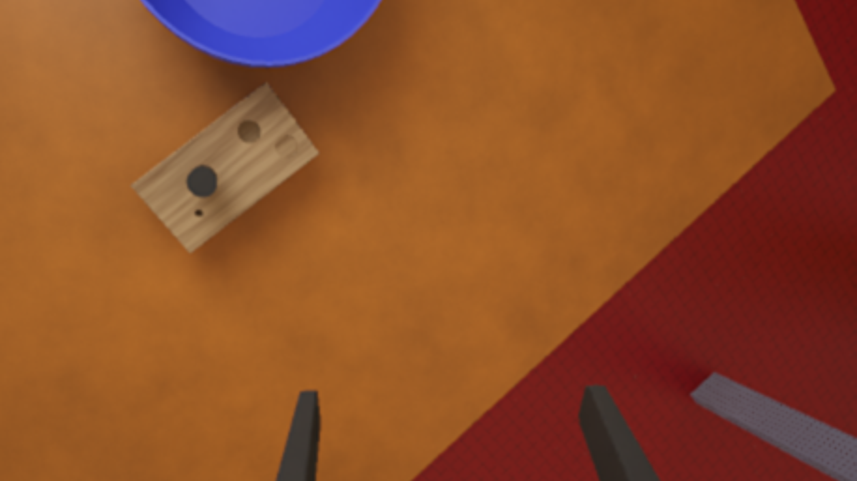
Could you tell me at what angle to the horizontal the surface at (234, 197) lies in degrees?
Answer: About 0 deg.
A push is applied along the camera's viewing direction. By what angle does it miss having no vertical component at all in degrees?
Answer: About 69 deg.
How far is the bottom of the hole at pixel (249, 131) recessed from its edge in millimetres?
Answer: About 11 mm.
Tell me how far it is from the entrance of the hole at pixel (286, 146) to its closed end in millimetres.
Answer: About 4 mm.
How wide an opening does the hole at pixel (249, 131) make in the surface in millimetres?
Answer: About 14 mm.
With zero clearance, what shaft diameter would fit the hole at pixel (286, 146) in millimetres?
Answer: About 14 mm.
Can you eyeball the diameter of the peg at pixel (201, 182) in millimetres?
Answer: About 17 mm.
